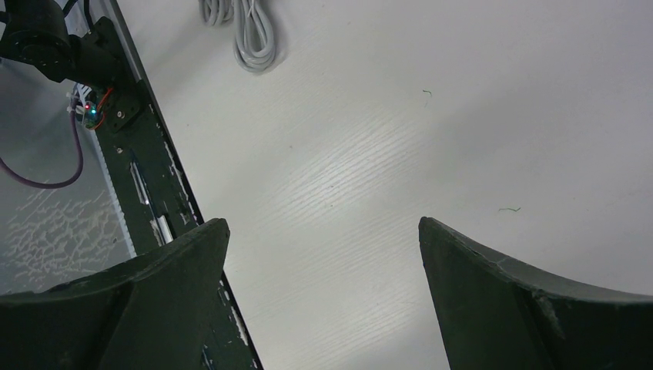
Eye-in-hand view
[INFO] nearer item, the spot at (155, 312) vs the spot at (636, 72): The spot at (155, 312)
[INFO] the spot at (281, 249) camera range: 38 cm
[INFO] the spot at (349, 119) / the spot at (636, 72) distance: 25 cm
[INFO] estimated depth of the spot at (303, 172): 38 cm
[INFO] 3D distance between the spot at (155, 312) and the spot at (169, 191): 40 cm
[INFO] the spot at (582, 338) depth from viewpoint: 5 cm
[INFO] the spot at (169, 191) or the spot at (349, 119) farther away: The spot at (169, 191)
